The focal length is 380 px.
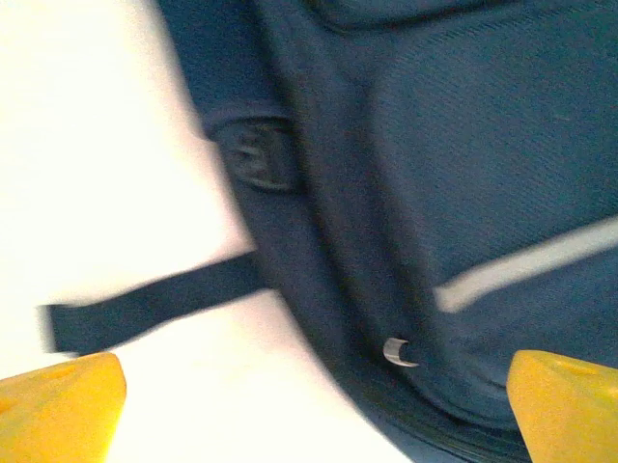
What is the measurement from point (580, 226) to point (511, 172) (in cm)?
4.2

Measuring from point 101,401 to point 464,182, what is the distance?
15.4cm

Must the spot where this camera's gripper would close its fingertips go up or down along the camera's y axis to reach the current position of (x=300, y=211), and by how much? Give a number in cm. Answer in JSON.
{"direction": "up", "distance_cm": 4.4}

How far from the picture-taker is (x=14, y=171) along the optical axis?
198 mm

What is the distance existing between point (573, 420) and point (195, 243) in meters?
0.184

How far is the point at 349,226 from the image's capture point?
0.168 metres

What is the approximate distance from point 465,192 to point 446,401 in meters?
0.094

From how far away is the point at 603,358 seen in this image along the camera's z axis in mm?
173

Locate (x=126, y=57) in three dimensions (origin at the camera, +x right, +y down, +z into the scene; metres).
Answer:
(-0.104, -0.098, 0.212)

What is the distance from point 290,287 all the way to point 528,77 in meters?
0.147

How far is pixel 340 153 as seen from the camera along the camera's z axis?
16.8cm

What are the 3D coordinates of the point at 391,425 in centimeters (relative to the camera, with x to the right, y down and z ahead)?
(3.8, 9.1, 17.6)

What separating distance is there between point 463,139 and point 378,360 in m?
0.108

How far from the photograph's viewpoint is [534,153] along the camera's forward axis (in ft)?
0.566

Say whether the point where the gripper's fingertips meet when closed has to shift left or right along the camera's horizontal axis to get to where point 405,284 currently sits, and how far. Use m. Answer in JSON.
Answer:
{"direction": "right", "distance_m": 0.041}

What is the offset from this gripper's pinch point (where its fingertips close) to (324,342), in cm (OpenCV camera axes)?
(0.5, 1.6, 8.0)

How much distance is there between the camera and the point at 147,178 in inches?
8.28

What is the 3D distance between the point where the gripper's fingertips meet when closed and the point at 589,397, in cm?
5.5

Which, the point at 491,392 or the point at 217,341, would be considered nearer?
the point at 491,392

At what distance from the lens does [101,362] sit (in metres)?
0.086

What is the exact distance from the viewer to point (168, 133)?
0.214 meters

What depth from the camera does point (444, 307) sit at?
0.512 feet

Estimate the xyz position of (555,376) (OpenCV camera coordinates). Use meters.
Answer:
(0.050, 0.030, 0.076)
